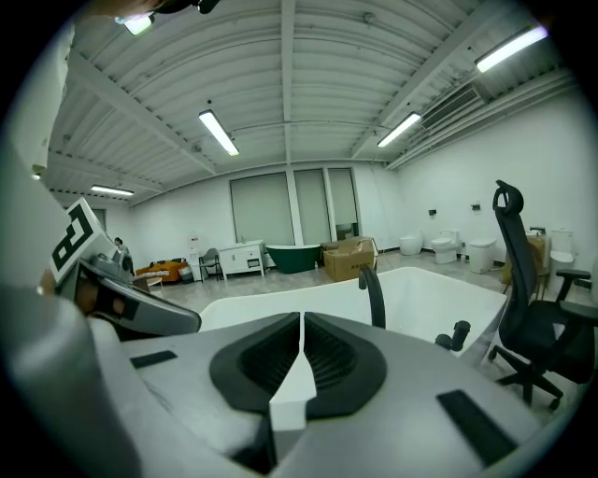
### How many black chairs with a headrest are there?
There is one black chair with a headrest.

### depth check: point [193, 277] beyond point [363, 260]? Write 1 for yes and 0 for no.
1

### Order point [277, 199] and the spout near [373, 294] by distance to the camera: which is closest? Reply in plain English.
Of point [277, 199] and the spout near [373, 294], nearest the camera position is the spout near [373, 294].

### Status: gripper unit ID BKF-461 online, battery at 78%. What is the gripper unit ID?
BKF-461

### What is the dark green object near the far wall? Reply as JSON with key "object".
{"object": "bathtub"}

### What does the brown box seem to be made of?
Cardboard

